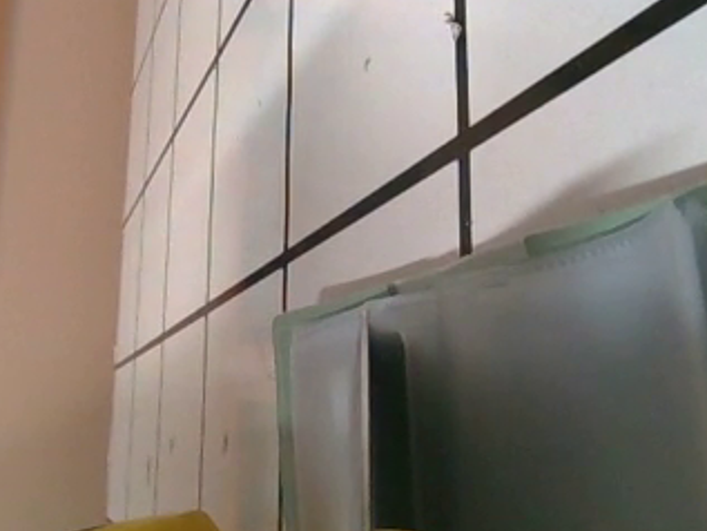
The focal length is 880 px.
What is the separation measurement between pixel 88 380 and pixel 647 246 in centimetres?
61.3

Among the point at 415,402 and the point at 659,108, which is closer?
the point at 659,108

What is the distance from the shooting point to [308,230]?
8.54 inches

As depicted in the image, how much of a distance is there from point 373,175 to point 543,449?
8.6 cm

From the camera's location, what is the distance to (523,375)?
0.364ft

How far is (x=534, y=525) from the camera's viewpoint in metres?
0.106

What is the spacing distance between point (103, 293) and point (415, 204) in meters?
0.547

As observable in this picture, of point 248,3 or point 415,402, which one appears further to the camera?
point 248,3

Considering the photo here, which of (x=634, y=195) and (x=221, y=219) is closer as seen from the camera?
(x=634, y=195)

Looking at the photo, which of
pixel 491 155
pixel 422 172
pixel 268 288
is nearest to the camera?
pixel 491 155

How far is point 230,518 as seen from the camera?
0.886 ft

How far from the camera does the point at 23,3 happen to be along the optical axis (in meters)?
0.698

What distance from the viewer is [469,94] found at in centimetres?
14.3

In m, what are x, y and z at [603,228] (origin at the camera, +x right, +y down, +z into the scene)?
(0.028, -0.004, 0.100)

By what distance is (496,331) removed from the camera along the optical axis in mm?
118

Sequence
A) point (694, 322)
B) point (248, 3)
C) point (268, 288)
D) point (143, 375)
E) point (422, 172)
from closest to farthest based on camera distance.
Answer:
point (694, 322), point (422, 172), point (268, 288), point (248, 3), point (143, 375)

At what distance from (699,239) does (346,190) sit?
0.115 meters

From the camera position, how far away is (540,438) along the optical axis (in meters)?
0.106

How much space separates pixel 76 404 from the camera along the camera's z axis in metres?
0.649

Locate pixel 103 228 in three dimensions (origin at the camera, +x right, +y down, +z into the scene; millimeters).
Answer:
(-192, -28, 676)

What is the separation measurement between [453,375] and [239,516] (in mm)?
152

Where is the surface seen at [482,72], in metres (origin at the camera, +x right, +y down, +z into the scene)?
(0.020, -0.030, 0.139)
